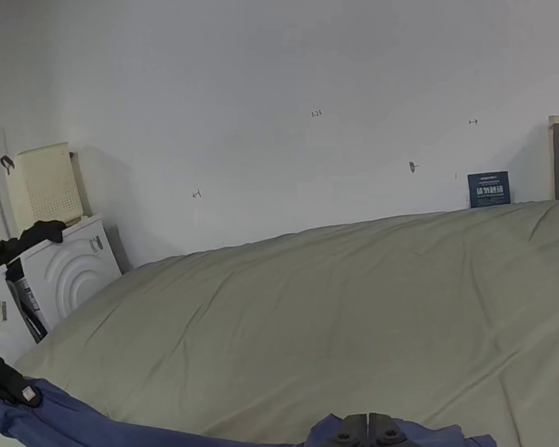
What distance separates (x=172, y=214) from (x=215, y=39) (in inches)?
33.69

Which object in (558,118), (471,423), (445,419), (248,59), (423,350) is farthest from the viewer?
(248,59)

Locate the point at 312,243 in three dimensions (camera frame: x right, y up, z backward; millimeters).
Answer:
(111, -66, -1054)

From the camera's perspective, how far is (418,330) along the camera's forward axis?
0.430m

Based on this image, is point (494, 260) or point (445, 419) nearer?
point (445, 419)

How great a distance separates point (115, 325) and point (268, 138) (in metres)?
0.911

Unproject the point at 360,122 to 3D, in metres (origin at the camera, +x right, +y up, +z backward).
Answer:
(0.299, 0.410, -1.181)

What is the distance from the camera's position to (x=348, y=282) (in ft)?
2.191

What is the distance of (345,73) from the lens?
1152mm

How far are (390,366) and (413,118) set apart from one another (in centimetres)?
102.4

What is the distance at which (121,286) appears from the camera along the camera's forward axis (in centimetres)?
126.9

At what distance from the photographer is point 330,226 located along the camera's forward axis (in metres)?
1.221

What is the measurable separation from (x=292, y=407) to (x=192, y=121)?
134.2 centimetres

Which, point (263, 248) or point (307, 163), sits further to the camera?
point (307, 163)

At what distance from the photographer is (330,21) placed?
3.659 feet

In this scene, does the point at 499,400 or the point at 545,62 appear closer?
the point at 499,400

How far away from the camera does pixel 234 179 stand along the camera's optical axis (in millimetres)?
1418

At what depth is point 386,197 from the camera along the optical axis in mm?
1220

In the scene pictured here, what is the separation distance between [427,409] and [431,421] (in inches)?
0.81

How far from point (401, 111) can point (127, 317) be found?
120.1cm

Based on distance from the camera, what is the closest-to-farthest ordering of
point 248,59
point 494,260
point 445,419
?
1. point 445,419
2. point 494,260
3. point 248,59

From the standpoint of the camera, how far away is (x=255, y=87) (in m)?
1.283

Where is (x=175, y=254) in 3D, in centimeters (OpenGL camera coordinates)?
(-56.4, -14.6, -164.2)
